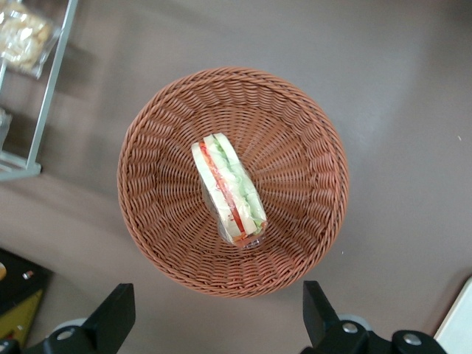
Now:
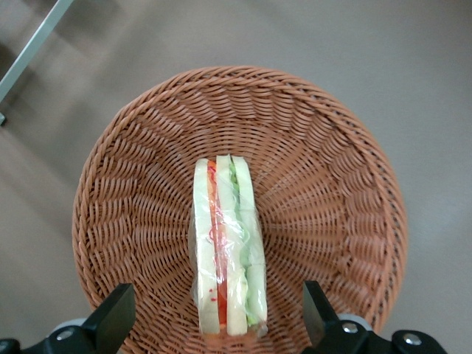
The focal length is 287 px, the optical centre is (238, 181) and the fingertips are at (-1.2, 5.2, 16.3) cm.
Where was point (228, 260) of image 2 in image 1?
[233, 196]
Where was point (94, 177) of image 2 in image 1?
[127, 181]
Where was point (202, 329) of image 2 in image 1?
[231, 238]
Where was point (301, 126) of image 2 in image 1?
[252, 98]
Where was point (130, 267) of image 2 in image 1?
[172, 235]
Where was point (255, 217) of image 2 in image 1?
[242, 167]
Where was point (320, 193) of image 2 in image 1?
[282, 139]
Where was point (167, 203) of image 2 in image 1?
[180, 183]
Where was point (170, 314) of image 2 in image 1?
[210, 257]
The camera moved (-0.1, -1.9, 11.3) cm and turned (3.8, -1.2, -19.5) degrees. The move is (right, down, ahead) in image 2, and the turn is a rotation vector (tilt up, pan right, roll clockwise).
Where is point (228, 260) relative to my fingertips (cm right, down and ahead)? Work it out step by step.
Same point in image 1: (233, 196)
Lens distortion: small
Corrected for the turn = (233, 196) rotated by (-3.8, 1.2, 19.5) degrees = (231, 213)
Shift in y = 213 - 260 = -47 px
Pixels from centre = 213 - 181 = 32 px
Depth = (focal length * move down - pixels from centre * move ahead) / shift = (287 * (-1.9) - 32 * 11.3) / (-47) = (-545.3 - 361.6) / (-47) = -906.9 / (-47) = 19.3 cm
Right of the camera = (x - centre x) * depth / focal length = (228 - 238) * 19.3 / 287 = -0.7 cm
Down from the camera = (y - centre y) * depth / focal length = (260 - 181) * 19.3 / 287 = 5.3 cm
Offset = (right, down, depth) - fingertips = (-0.7, 5.3, 19.3) - (-1.2, 5.2, 16.3) = (0.5, 0.1, 3.0) cm
Is that point where the fingertips would close? no
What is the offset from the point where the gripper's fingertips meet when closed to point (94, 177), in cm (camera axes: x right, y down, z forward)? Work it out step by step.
Same point in image 1: (127, 181)
Lens distortion: small
Corrected for the turn = (127, 181) rotated by (-3.8, 1.2, 19.5) degrees = (137, 164)
Shift in x = 137 - 94 = 43 px
Pixels from centre = 137 - 238 = -101 px
Depth = (focal length * move right - pixels from centre * move ahead) / shift = (287 * (-0.1) - (-101) * 11.3) / 43 = (-28.7 - (-1141.3)) / 43 = 1112.6 / 43 = 25.9 cm
Right of the camera = (x - centre x) * depth / focal length = (94 - 238) * 25.9 / 287 = -13.0 cm
Down from the camera = (y - centre y) * depth / focal length = (177 - 181) * 25.9 / 287 = -0.4 cm
Offset = (right, down, depth) - fingertips = (-13.0, -0.4, 25.9) - (-1.2, 5.2, 16.3) = (-11.8, -5.6, 9.6) cm
Is that point where the fingertips would close? no
